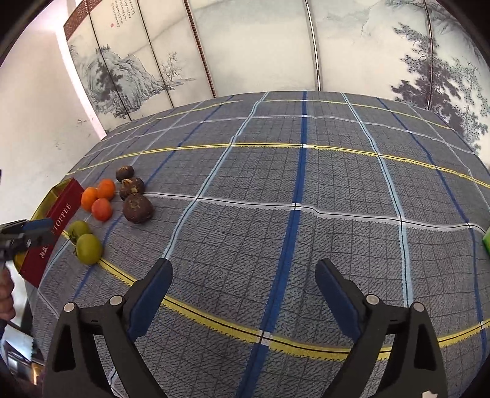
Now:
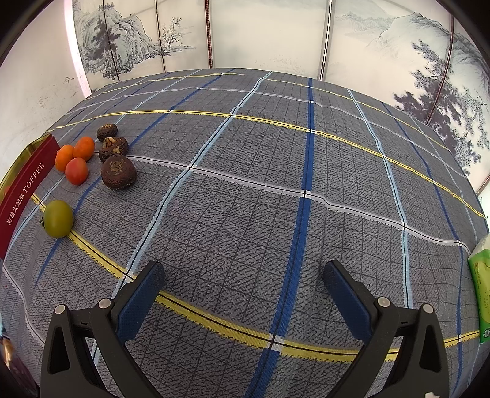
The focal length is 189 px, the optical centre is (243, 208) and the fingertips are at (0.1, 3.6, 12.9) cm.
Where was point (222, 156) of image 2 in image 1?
[223, 184]
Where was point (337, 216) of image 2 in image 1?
[327, 223]
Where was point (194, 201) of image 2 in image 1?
[200, 226]
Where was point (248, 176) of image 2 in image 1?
[245, 199]
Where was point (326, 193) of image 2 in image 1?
[316, 202]
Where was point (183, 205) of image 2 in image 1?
[191, 231]
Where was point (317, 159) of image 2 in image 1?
[308, 173]
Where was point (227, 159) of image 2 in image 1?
[227, 187]
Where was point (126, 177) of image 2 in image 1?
[144, 212]
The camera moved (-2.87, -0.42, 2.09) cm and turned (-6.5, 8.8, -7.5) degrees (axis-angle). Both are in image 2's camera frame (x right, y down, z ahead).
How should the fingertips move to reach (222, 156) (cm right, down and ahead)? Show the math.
In image 1: (223, 184)
Lens distortion: small
Corrected for the turn = (223, 184) rotated by (6.5, -8.8, 7.5) degrees = (197, 156)
Parallax in x = 197 − 222 = -25 px
Pixels from centre = 197 − 243 = -46 px
Depth = (focal length × move right − pixels from centre × move ahead) / parallax = (189 × (-2.87) − (-46) × 2.09) / (-25) = (-542.43 − (-96.14)) / (-25) = -446.29 / (-25) = 17.9 cm
Right of the camera ≈ -2.1 cm
Down from the camera ≈ -5.0 cm
From the fingertips = (right, down, depth) − fingertips = (-2.1, -5.0, 17.9) − (0.1, 3.6, 12.9) = (-2.2, -8.6, 5.0) cm
If I closed now, would that point be between the fingertips? no
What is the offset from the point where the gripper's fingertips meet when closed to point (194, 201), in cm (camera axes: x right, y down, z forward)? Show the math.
In image 1: (200, 226)
Lens distortion: small
Corrected for the turn = (200, 226) rotated by (6.5, -8.8, 7.5) degrees = (168, 197)
Parallax in x = 168 − 194 = -26 px
Pixels from centre = 168 − 243 = -75 px
Depth = (focal length × move right − pixels from centre × move ahead) / parallax = (189 × (-2.87) − (-75) × 2.09) / (-26) = (-542.43 − (-156.75)) / (-26) = -385.68 / (-26) = 14.8 cm
Right of the camera ≈ -4.0 cm
Down from the camera ≈ -0.5 cm
From the fingertips = (right, down, depth) − fingertips = (-4.0, -0.5, 14.8) − (0.1, 3.6, 12.9) = (-4.1, -4.1, 1.9) cm
If I closed now, would that point be between the fingertips? no
